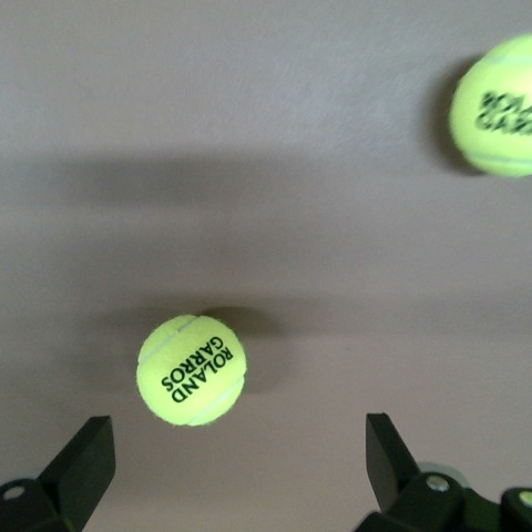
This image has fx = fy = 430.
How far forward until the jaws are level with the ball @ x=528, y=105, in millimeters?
48
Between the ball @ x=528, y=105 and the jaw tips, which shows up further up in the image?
The ball @ x=528, y=105.
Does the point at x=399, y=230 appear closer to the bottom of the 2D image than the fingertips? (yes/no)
No.
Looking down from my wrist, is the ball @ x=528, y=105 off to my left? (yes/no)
No.
